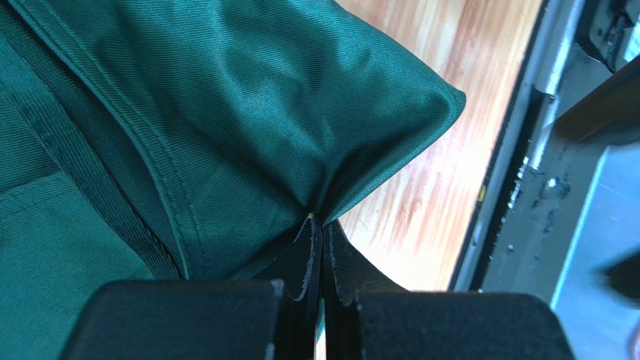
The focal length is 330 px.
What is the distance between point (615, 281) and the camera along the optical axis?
0.10 meters

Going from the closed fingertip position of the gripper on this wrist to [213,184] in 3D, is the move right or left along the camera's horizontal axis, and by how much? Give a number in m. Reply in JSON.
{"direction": "left", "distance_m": 0.043}

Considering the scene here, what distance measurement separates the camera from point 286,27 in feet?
0.41

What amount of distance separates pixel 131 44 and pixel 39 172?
2.02 inches

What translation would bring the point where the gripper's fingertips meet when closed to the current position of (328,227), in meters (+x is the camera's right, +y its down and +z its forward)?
(0.002, -0.002, -0.024)

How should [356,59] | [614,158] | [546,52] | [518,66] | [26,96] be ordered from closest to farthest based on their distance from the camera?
1. [26,96]
2. [356,59]
3. [518,66]
4. [546,52]
5. [614,158]

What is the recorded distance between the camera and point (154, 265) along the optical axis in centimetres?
12.4

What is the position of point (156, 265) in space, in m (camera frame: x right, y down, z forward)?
(-0.065, 0.032, 0.124)

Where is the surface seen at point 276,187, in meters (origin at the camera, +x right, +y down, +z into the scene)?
(-0.020, 0.002, 0.139)

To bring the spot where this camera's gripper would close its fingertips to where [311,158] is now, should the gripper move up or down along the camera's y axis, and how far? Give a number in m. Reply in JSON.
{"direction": "up", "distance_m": 0.030}

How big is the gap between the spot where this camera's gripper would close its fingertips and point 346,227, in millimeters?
23

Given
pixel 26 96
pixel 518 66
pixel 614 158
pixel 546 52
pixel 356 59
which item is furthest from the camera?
pixel 614 158

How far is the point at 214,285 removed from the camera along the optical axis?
34mm

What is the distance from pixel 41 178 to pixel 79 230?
2.0cm

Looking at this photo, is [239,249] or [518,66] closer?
[239,249]

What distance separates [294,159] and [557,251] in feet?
0.92

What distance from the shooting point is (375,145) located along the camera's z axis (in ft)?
0.47

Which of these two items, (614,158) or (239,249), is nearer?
(239,249)

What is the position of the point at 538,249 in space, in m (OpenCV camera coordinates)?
(0.181, 0.056, 0.272)

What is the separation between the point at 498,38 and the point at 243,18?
165mm

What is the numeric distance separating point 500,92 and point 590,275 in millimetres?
261

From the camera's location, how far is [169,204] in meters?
0.12

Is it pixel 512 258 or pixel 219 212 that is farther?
pixel 512 258

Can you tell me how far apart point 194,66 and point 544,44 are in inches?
9.93

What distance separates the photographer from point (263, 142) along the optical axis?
130mm

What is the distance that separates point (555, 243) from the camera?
285 millimetres

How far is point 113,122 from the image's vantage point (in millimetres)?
111
